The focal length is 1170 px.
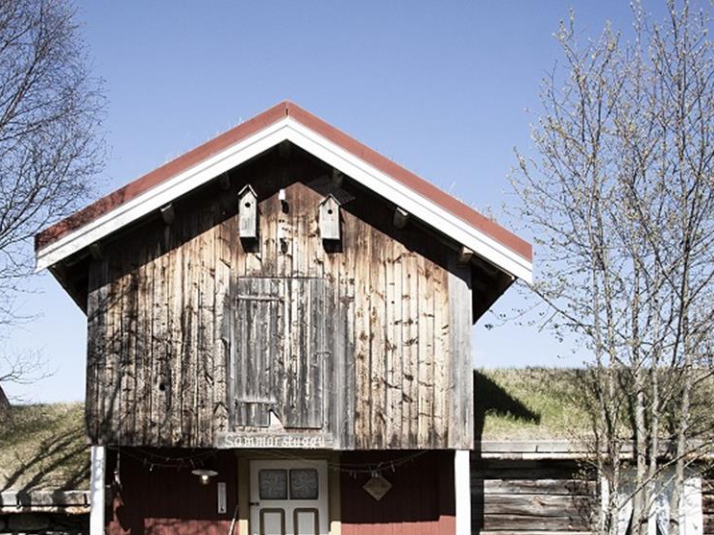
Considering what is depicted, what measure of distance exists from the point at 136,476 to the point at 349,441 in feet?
10.7

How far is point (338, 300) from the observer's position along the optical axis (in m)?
15.5

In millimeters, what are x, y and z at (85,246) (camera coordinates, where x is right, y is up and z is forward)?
(-3470, 270, 14709)

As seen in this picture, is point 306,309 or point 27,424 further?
point 27,424

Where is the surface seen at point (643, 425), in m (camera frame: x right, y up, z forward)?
(3.92, -2.18, 16.29)

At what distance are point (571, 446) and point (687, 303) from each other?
249 cm

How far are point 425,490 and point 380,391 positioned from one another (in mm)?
2234

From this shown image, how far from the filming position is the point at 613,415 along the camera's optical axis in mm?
16136

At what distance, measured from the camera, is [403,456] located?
16.7 meters

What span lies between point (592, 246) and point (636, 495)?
11.4 feet

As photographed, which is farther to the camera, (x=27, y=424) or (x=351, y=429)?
(x=27, y=424)

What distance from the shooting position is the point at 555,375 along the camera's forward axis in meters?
19.6

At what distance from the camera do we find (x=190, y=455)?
16372 millimetres

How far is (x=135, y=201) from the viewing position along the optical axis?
14.7 metres

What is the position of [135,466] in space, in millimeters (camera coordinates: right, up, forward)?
(-3133, -2809, 16293)

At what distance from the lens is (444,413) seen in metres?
15.4

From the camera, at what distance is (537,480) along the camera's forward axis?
54.4ft

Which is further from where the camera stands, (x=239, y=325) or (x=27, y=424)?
(x=27, y=424)

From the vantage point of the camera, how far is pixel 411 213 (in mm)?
15177

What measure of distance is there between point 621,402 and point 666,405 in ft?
3.61

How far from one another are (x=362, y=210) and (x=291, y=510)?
448 cm
